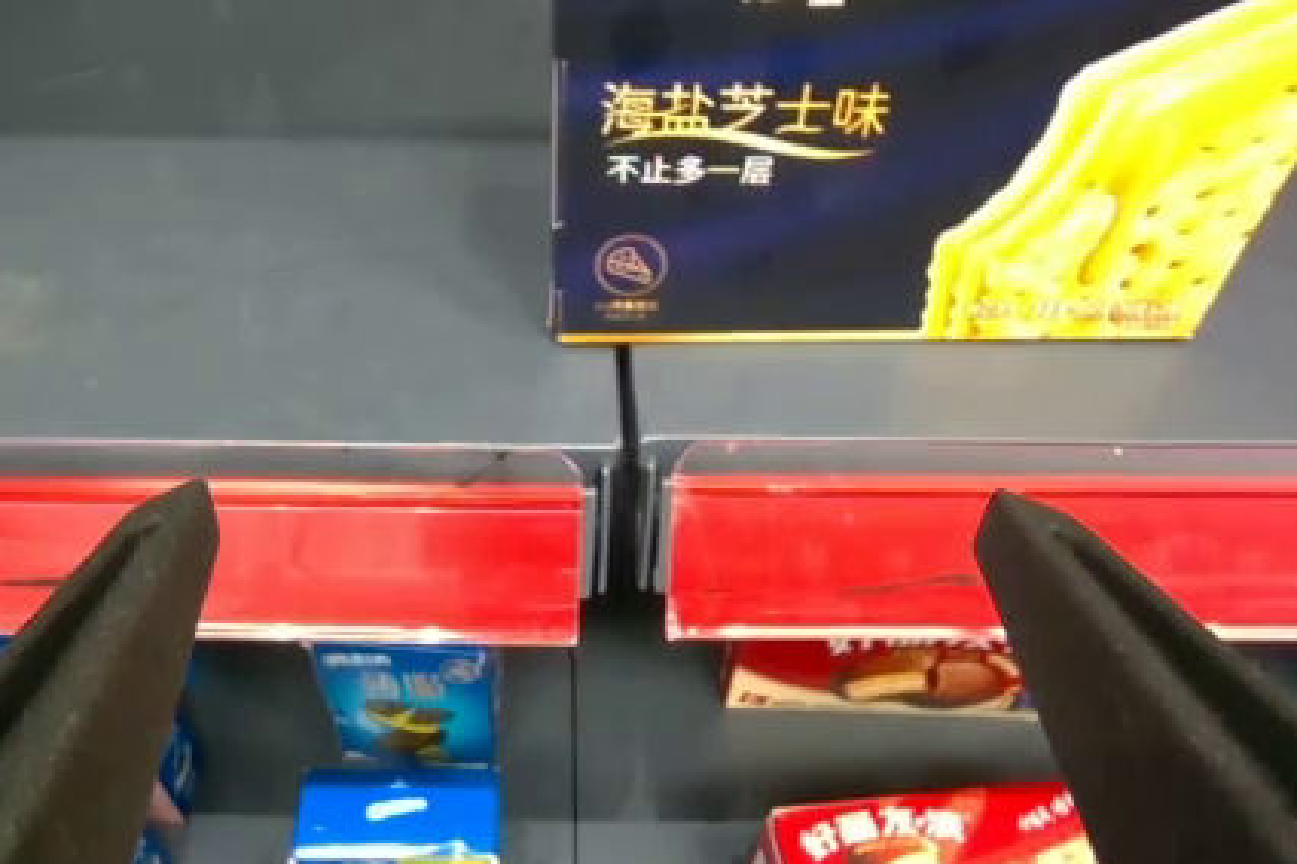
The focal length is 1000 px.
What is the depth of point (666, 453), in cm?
22.9
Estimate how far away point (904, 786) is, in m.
0.595
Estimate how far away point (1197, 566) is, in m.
0.223
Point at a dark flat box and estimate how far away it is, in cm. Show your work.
Position in the image: (965, 169)
Endpoints: (553, 172), (1292, 172)
Apparent size = 1292 - 553 = 739 px
True size ≈ 15.6 cm
Depth = focal length * true size / apparent size = 1000 * 15.6 / 739 = 21.1 cm
